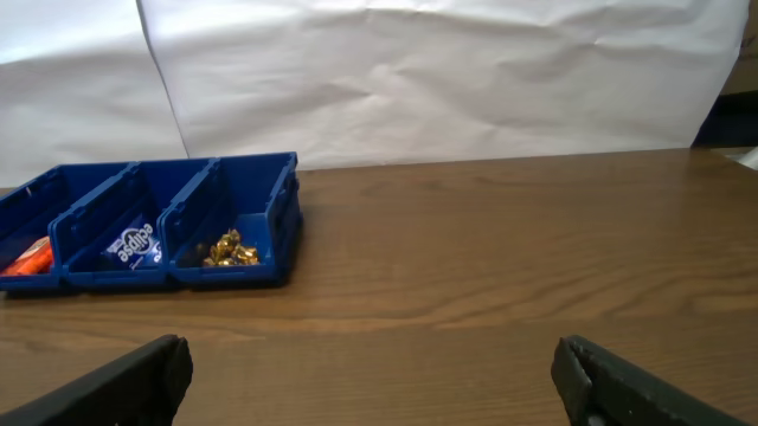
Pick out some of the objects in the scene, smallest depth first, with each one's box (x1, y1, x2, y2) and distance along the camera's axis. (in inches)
- blue plastic bin: [50, 159, 210, 290], 14.5 in
- orange snack packet: [0, 237, 53, 276], 15.4 in
- blue snack packet: [101, 214, 161, 270], 15.7 in
- gold wrapped candy: [203, 230, 259, 267], 16.2 in
- blue plastic bin: [0, 162, 127, 290], 16.4 in
- blue plastic bin: [160, 153, 302, 286], 19.2 in
- white paper sheet: [0, 0, 186, 187], 21.3 in
- white paper sheet: [144, 0, 747, 168], 21.7 in

